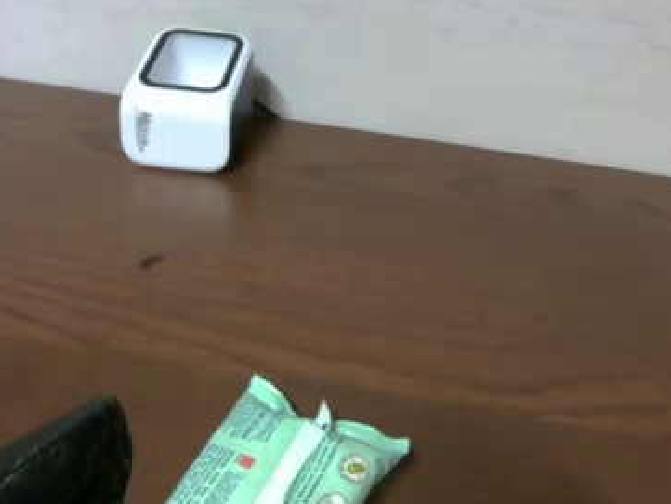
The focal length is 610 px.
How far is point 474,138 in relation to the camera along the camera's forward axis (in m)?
0.590

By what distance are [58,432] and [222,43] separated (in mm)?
502

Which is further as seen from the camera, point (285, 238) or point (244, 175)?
point (244, 175)

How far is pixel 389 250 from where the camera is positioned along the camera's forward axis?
433 mm

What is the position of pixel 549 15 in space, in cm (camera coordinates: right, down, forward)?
(19.2, -21.2, 51.2)

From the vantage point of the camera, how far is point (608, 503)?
0.266 meters

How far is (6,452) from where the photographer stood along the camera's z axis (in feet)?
0.266

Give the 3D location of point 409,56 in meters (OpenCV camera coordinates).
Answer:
(0.071, -0.185, 0.562)

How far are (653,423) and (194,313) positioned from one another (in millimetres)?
265

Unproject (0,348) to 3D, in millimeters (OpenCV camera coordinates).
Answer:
(-172, 50, 343)

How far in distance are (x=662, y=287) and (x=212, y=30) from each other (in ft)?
1.432

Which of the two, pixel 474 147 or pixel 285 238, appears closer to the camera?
pixel 285 238

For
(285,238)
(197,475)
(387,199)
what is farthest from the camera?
(387,199)

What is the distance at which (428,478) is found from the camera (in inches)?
10.91

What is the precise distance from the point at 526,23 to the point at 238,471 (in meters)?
0.452

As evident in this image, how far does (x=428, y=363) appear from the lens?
339mm

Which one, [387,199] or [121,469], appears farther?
[387,199]

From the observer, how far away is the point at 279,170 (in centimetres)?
52.9

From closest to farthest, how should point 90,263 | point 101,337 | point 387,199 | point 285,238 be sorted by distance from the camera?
point 101,337
point 90,263
point 285,238
point 387,199

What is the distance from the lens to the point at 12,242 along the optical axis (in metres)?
0.425

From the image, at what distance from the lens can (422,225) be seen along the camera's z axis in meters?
0.465

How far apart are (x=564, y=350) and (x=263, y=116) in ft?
1.308

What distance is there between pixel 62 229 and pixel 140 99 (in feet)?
0.394
